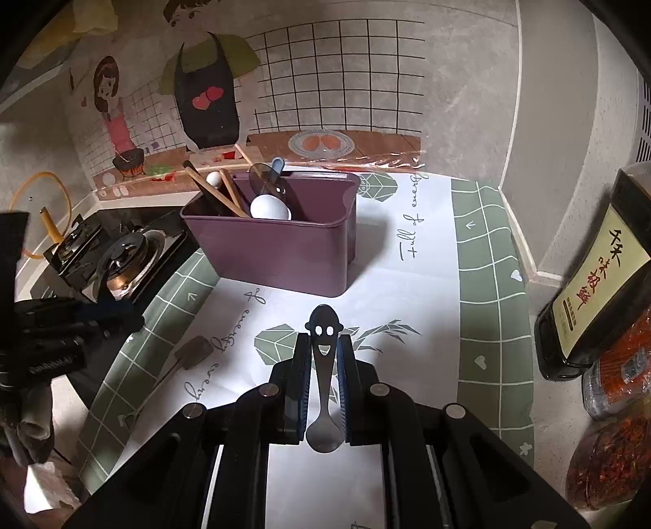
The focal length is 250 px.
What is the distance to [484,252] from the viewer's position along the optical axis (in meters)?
0.271

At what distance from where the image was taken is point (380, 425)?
63 mm

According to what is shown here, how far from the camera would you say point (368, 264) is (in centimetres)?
30.9

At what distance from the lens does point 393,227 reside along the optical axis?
35.6 cm

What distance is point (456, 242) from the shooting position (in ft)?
1.017

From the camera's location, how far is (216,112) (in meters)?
0.378

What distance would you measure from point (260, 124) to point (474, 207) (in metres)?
0.386

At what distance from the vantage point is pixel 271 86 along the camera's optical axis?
32.2cm

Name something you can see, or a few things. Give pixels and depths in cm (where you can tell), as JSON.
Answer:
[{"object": "dark metal spoon", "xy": [323, 383]}, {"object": "dark sauce bottle", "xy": [589, 293]}, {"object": "purple utensil caddy", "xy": [284, 243], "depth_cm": 23.1}, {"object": "gas stove", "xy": [118, 260], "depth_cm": 31.9}, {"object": "green-and-white mat", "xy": [488, 325], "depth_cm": 22.6}]

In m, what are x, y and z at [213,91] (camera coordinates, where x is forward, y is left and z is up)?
(0.343, 0.210, 0.349)

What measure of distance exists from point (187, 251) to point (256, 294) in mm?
165

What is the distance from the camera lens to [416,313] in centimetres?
25.4

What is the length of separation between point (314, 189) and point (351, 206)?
0.069 metres

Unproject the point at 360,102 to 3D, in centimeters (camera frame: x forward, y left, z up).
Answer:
(31.2, -5.4, 26.5)

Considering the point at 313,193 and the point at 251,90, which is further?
the point at 251,90

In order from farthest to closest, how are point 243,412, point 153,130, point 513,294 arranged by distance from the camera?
point 153,130 → point 513,294 → point 243,412

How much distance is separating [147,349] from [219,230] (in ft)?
0.569
